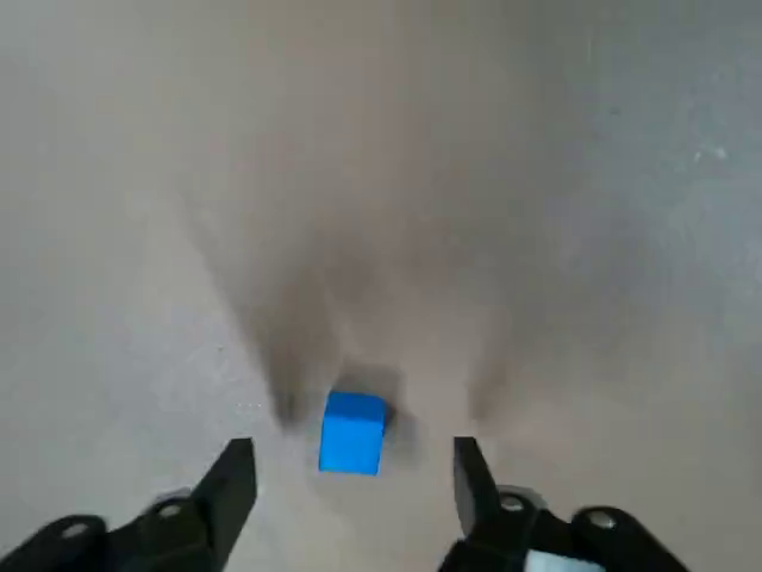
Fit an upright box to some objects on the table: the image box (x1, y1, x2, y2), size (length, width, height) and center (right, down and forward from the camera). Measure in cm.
- blue cube: [319, 391, 387, 475], [2.3, 2.0, 1.5], [-1.0, 5.0, 15.9] cm

